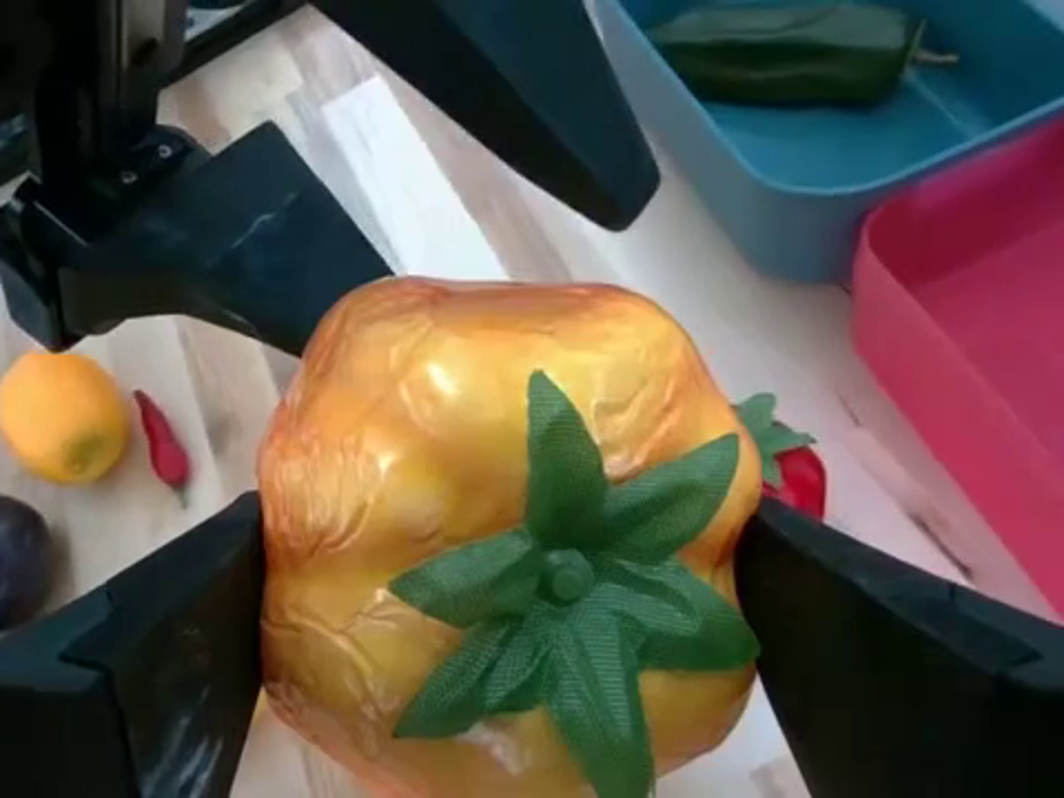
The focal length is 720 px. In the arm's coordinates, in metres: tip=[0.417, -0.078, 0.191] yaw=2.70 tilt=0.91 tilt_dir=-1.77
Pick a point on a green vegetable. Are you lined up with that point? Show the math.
Green vegetable: at (790, 52)
Where the gripper would land, going straight down: (506, 525)
Offset right in the image ≈ 0.114 m
Offset up in the image ≈ 0.267 m
Image right, in the arm's axes = (cos(yaw), sin(yaw)) = (cos(2.70), sin(2.70)) = (-0.904, 0.427)
Image up, in the arm's axes = (-sin(yaw), cos(yaw)) = (-0.427, -0.904)
Move = offset right × image right + offset up × image up = 0.114 × (-0.904, 0.427) + 0.267 × (-0.427, -0.904) = (-0.217, -0.193) m
Goal = tip + move = (0.417, -0.078) + (-0.217, -0.193) = (0.200, -0.271) m
Length of the move = √((-0.217)² + (-0.193)²) = 0.290 m
Lined up (within 0.02 m)? 0.290 ≥ 0.02, so no
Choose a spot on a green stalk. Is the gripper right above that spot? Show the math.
Green stalk: at (570, 564)
Where the gripper would land, going straight down: (506, 525)
Offset right in the image ≈ 0.011 m
Offset up in the image ≈ -0.012 m
Image right, in the arm's axes = (cos(yaw), sin(yaw)) = (cos(2.70), sin(2.70)) = (-0.904, 0.427)
Image up, in the arm's axes = (-sin(yaw), cos(yaw)) = (-0.427, -0.904)
Move = offset right × image right + offset up × image up = 0.011 × (-0.904, 0.427) + (-0.012) × (-0.427, -0.904) = (-0.005, 0.016) m
Goal = tip + move = (0.417, -0.078) + (-0.005, 0.016) = (0.412, -0.062) m
Length of the move = √((-0.005)² + 0.016²) = 0.017 m
Lined up (within 0.02 m)? 0.017 < 0.02, so yes
